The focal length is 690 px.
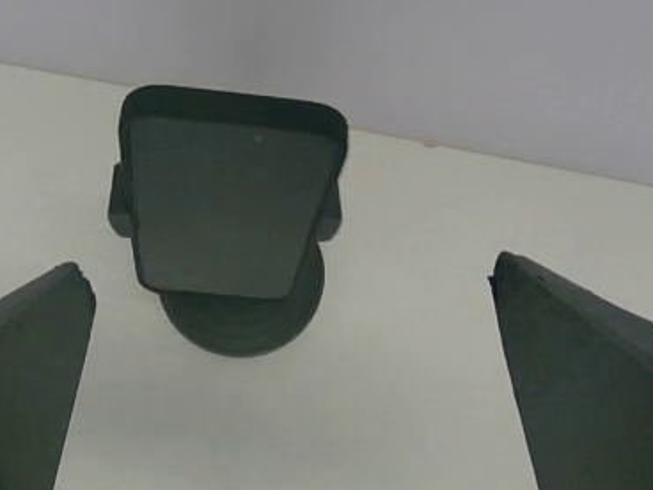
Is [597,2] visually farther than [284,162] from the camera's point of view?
Yes

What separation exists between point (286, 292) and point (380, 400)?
153mm

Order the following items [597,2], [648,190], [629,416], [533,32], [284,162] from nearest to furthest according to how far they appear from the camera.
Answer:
[629,416] → [284,162] → [597,2] → [533,32] → [648,190]

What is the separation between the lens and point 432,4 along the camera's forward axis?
1.345 feet

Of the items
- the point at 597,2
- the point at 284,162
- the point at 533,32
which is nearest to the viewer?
the point at 284,162

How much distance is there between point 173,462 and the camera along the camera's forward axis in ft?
1.407

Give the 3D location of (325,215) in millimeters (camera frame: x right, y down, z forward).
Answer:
(-1, -12, 276)

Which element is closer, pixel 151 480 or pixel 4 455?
pixel 4 455

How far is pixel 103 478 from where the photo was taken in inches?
16.52

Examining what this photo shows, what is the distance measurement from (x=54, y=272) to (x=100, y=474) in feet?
1.067

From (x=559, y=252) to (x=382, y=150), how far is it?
15.3cm

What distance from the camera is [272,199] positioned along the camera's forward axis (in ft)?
0.825

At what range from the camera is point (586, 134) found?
1.677 feet

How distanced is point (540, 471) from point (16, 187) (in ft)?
1.455

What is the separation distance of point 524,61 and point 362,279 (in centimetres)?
18.2

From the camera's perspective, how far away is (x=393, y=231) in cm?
51.0

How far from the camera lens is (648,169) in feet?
1.778

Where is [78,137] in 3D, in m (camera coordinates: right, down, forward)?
(-0.183, -0.079, 0.501)

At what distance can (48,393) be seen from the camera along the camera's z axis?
0.403ft

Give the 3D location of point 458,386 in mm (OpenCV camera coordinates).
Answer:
(88, 93, 474)

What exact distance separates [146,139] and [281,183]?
0.051 meters

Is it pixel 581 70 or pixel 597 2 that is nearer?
pixel 597 2

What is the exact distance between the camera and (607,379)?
0.320 feet
